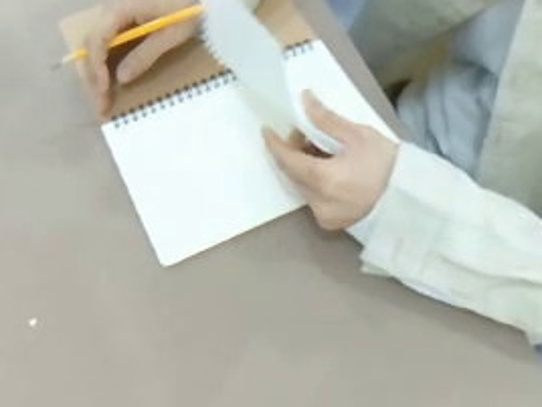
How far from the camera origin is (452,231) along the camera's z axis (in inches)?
19.62

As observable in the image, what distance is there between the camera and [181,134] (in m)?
0.611

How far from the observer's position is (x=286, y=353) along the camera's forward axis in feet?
1.727

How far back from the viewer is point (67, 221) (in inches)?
22.77

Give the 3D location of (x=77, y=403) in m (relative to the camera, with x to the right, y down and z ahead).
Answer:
(-0.143, 0.142, 0.510)

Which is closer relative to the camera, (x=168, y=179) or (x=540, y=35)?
(x=540, y=35)

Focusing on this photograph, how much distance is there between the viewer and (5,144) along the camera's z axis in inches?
24.13

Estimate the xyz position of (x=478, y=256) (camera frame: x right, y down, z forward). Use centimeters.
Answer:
(14.3, 3.6, 49.5)

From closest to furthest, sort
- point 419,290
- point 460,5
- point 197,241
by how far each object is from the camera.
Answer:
point 419,290, point 197,241, point 460,5

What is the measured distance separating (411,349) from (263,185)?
6.87 inches

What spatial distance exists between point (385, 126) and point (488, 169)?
111mm

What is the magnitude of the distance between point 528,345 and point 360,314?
0.131 m

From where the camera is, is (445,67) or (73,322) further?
(445,67)

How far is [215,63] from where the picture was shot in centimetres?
64.6

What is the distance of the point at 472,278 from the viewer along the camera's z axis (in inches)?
19.75

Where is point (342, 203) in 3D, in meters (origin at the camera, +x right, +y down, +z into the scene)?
(0.051, 0.000, 0.520)

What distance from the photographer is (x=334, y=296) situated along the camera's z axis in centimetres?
54.6

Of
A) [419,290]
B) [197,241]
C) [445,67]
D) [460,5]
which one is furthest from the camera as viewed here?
[445,67]

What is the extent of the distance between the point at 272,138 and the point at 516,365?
0.248 metres

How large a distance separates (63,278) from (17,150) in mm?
130

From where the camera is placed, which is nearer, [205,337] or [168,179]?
[205,337]

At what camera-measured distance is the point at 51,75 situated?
0.646 meters

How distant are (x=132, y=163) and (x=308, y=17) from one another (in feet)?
0.703
